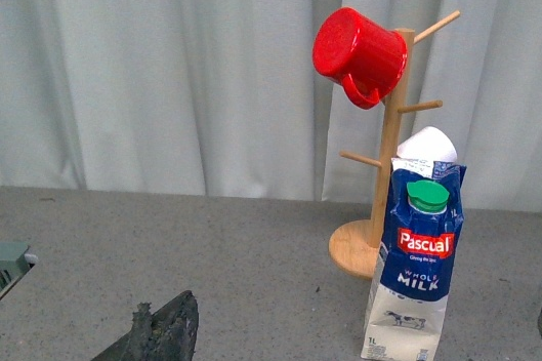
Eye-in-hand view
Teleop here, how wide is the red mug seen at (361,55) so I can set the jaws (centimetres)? about 9.1 centimetres
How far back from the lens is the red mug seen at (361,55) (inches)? about 14.8 inches
